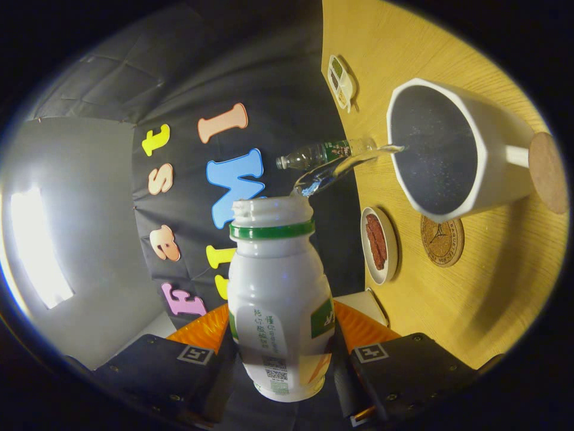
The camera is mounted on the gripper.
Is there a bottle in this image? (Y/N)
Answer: Y
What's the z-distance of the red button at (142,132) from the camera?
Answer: I can't find the red button in this picture.
